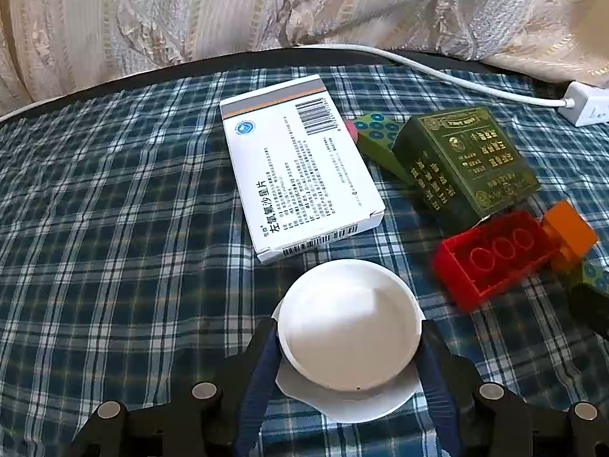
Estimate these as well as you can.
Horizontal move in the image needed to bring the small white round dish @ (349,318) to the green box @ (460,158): right.
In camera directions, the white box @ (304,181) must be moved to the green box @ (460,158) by 79 millimetres right, 13 millimetres up and 3 millimetres forward.
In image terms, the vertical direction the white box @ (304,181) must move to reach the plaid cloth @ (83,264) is down.
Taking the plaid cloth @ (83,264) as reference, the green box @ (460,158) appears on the right side in the photo.
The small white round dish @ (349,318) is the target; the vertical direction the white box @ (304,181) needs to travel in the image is down.
